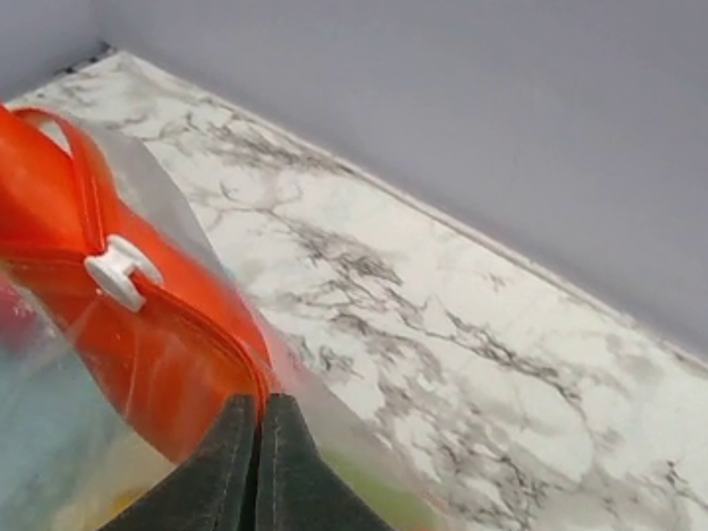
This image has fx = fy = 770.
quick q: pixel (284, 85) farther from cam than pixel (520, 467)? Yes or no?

yes

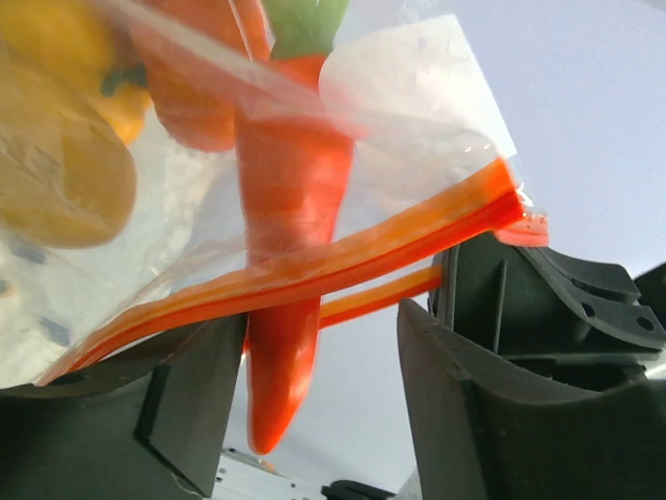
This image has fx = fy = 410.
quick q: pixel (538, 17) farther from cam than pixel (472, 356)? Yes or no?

yes

